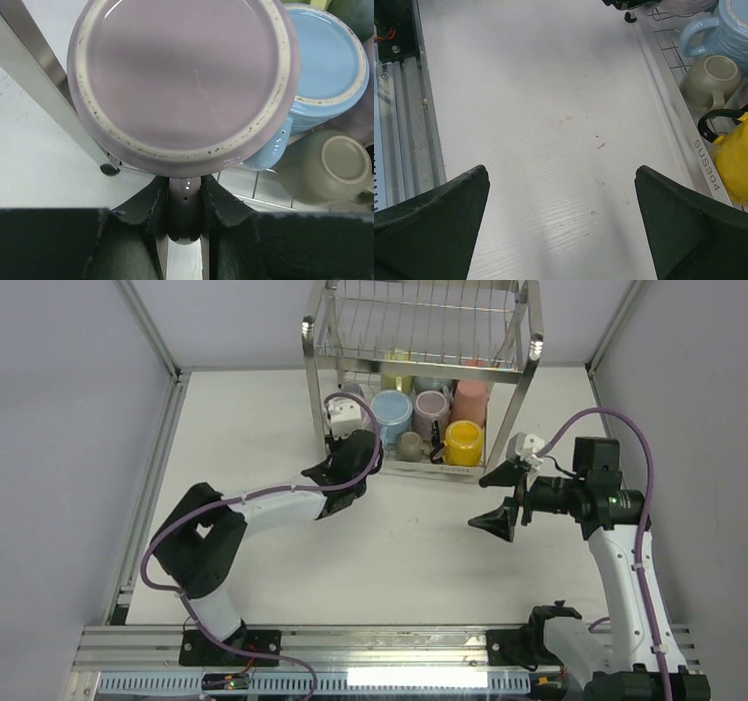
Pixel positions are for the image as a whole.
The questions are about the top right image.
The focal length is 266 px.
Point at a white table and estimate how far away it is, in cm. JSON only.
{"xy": [551, 111], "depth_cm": 42.0}
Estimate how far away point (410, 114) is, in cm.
43.7
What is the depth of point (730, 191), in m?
0.293
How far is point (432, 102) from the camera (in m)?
0.442
